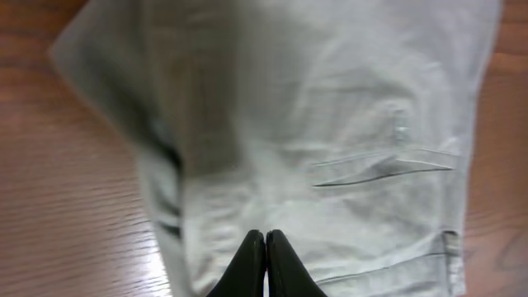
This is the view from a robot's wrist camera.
Along the line the hand is pointing, how far ahead of the fingertips does the fabric located at (289, 106) lie in m?
0.077 m

Is moving up or moving down in the wrist cam view what aims the gripper at the fabric located at (289, 106)?
up

is the fabric located at (289, 106) on the gripper's right side
True or false?
true

